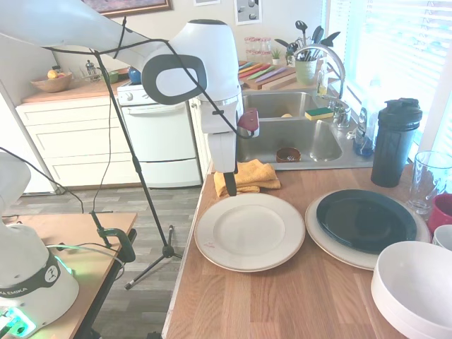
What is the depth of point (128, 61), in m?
0.538
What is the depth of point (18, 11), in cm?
36.2
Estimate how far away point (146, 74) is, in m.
0.451
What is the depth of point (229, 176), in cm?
57.5
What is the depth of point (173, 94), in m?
0.464
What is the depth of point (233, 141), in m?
0.490
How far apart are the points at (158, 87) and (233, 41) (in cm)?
15.1
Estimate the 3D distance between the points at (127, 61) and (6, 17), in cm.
20.1
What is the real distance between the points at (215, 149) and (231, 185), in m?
0.123
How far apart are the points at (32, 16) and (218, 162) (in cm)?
34.6
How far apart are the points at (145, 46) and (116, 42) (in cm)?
5.3
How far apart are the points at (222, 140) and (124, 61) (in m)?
0.256
